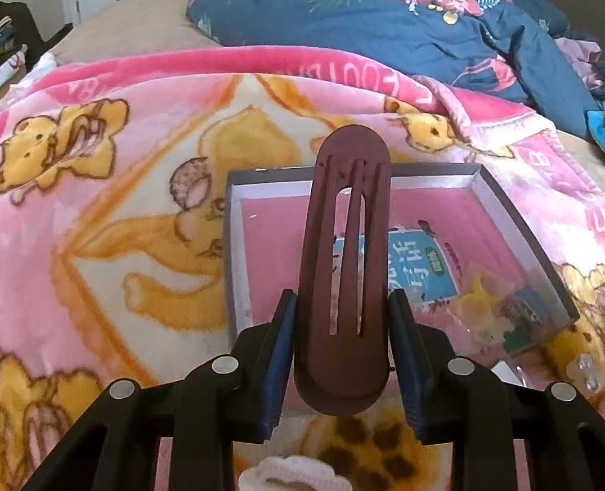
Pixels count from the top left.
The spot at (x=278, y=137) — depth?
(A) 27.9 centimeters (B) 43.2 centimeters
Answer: B
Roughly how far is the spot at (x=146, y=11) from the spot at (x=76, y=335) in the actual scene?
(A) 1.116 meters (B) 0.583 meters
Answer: A
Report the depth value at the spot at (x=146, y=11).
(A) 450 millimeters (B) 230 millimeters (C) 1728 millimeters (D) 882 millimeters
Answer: D
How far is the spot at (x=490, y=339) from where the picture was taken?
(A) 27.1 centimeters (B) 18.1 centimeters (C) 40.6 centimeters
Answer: A
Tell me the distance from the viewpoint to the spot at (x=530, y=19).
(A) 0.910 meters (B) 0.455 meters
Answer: B
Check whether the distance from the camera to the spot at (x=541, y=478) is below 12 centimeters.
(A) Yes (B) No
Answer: A
